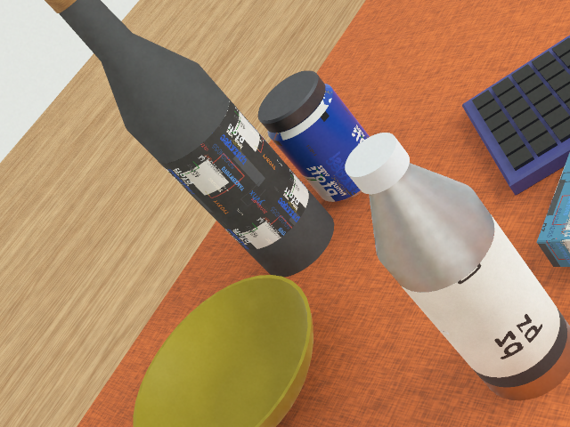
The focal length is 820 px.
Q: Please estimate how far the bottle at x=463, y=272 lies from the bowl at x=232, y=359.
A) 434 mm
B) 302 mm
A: B)
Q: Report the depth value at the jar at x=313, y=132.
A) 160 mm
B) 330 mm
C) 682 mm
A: C)
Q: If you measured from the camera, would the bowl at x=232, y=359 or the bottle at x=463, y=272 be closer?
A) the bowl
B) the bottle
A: B)
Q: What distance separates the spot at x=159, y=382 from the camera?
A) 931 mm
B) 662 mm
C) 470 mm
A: B)
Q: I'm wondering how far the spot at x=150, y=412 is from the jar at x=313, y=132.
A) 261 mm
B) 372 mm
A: A)
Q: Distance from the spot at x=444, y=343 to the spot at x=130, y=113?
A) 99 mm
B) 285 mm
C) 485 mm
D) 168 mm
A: B)
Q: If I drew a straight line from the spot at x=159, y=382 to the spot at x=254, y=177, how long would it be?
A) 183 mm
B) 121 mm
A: A)
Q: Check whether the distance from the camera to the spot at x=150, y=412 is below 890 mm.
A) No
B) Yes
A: B)
